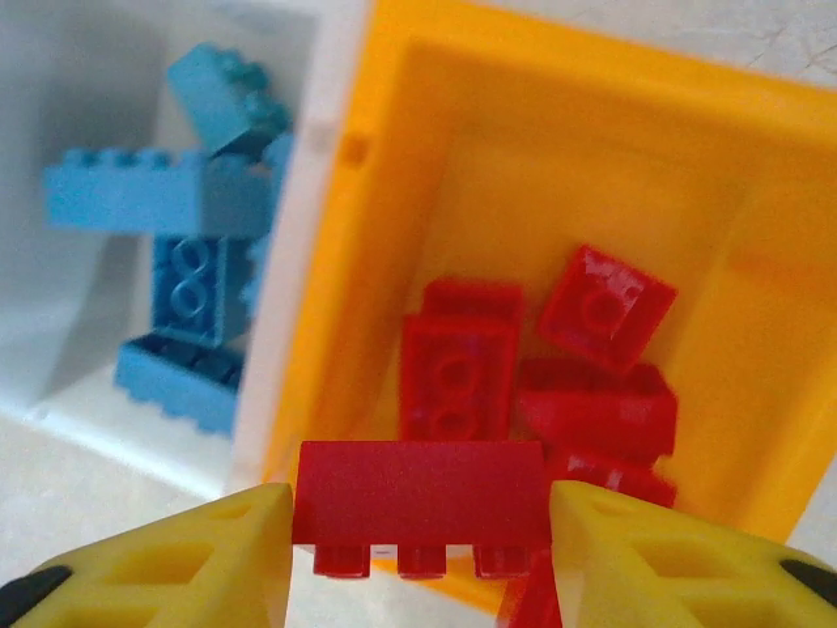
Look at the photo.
> To slip past the red lego at x=606, y=308 without contact, should the gripper travel along the left or right part of the frame?
left
> Does nudging the blue brick at x=222, y=90 on its right side, as the camera sees it, move it closer or farther, relative to the red lego at x=606, y=308?
farther
> With a gradient filter shading the upper part of the frame, which of the red lego at x=606, y=308 or the blue brick at x=222, y=90 receives heavier shading?
the blue brick
> Using top-left origin pixel coordinates, which of the blue brick at x=222, y=90 or the red lego at x=606, y=308 has the maximum vertical coordinate?
the red lego
